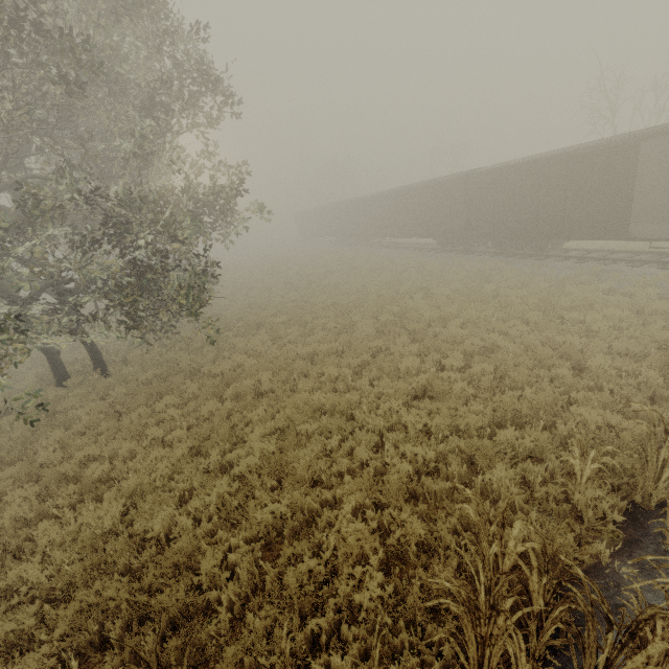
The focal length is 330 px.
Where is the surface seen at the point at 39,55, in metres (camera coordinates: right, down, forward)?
(-6.21, -5.86, 7.04)

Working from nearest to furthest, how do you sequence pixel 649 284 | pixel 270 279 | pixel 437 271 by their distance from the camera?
pixel 649 284 < pixel 437 271 < pixel 270 279

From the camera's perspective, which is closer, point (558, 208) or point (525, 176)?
point (558, 208)

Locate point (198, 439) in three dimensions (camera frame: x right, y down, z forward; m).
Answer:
(-3.30, 2.54, 8.09)

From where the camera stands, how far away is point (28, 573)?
5055 millimetres

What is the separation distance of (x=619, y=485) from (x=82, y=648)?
316 inches

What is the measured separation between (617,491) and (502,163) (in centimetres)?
1809

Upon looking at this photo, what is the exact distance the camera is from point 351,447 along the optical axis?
700 centimetres

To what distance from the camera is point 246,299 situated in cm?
2180

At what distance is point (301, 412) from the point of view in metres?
8.44

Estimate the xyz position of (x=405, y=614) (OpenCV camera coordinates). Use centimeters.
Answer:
(89, 352, 421)

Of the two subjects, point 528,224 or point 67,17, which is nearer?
point 67,17

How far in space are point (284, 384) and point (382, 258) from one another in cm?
1930

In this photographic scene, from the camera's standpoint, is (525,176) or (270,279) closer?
(525,176)

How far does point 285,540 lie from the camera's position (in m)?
5.28

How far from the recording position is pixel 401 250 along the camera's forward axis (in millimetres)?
28609

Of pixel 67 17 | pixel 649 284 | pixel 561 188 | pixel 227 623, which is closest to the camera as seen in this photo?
pixel 227 623

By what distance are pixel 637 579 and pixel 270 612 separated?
15.3 feet

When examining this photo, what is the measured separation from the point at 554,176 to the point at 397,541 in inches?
664

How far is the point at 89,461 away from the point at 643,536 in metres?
11.1

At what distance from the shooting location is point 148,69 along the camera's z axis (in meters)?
9.70

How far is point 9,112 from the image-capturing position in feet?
26.5

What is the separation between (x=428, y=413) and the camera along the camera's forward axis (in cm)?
759
